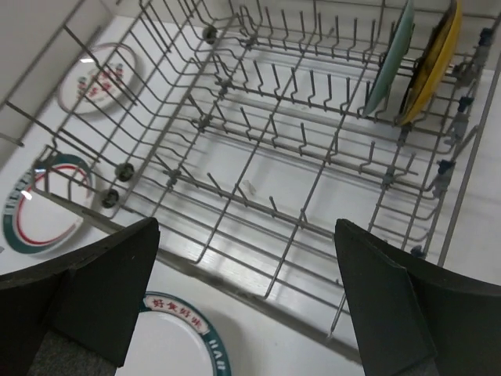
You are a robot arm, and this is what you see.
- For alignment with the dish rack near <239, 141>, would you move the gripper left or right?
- left
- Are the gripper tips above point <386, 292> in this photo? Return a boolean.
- true
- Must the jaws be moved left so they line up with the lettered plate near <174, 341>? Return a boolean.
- true
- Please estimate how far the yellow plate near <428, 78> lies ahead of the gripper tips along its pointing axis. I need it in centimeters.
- 22.1 cm
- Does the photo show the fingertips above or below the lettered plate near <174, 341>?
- above
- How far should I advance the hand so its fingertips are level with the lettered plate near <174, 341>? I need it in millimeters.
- 26 mm
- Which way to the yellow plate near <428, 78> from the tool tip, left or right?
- right
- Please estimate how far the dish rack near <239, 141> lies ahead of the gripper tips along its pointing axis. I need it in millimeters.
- 310 mm
